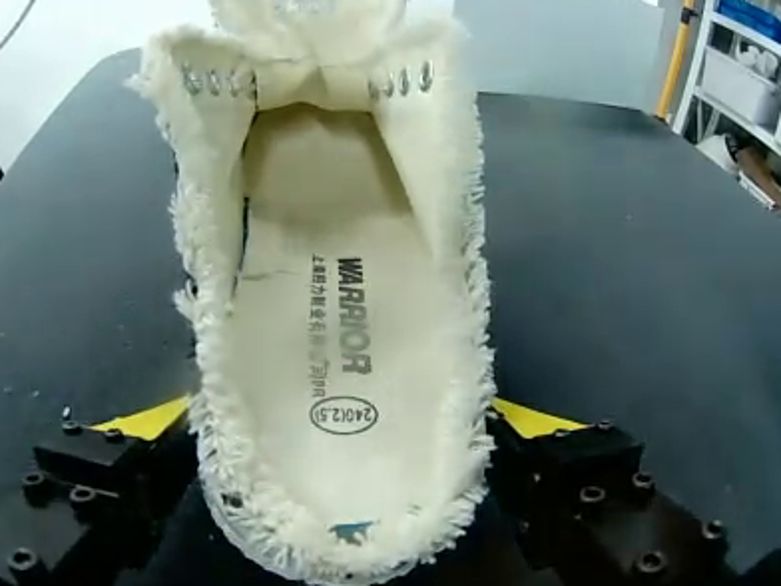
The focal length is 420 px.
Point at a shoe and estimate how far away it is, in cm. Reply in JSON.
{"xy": [319, 122], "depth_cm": 17.1}
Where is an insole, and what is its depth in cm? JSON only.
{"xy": [341, 305], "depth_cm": 13.2}
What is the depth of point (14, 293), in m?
0.159
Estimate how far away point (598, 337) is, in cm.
15.0
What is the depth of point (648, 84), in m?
0.385
